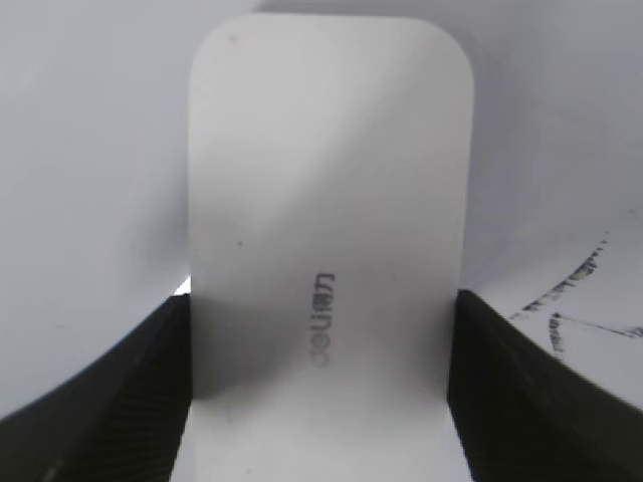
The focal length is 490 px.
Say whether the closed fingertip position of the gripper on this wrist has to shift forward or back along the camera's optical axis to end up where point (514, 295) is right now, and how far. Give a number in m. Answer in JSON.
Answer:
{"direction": "forward", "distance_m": 0.024}

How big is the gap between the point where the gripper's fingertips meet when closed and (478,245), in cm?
5.4

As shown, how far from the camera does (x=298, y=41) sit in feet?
0.331

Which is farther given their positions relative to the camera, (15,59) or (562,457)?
(15,59)

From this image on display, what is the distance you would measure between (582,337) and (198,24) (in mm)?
140

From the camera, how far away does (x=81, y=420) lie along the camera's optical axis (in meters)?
0.069

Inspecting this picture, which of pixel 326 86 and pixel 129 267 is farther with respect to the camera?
pixel 129 267

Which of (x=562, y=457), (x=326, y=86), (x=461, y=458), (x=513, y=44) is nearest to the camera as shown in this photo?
(x=562, y=457)

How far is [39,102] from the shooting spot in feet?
0.457

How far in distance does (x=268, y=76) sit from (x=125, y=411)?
0.067 metres

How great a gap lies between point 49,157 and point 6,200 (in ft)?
0.064

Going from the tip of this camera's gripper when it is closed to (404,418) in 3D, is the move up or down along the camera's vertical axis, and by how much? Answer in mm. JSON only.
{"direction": "down", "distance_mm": 20}

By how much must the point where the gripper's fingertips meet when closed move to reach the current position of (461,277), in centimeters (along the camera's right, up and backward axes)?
(4.2, 0.9, -2.4)

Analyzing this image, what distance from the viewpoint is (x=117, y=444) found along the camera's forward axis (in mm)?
71

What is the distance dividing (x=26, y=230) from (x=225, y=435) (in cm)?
8.7

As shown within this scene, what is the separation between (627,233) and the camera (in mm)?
139

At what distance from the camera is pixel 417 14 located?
129mm

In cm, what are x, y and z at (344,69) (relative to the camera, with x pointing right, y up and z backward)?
(0.4, 3.1, -10.1)

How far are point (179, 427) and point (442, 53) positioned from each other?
0.311ft

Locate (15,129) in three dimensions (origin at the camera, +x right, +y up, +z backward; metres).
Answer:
(-0.088, 0.027, -0.141)

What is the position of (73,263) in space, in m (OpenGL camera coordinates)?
(-0.075, -0.012, -0.149)

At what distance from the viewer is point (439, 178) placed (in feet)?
0.341

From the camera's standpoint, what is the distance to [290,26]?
0.101 m

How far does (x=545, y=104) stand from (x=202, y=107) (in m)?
0.090

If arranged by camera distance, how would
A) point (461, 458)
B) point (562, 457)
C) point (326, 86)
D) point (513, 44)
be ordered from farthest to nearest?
point (461, 458)
point (513, 44)
point (326, 86)
point (562, 457)

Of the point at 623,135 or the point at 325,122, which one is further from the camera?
the point at 623,135

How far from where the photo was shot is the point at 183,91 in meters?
0.137
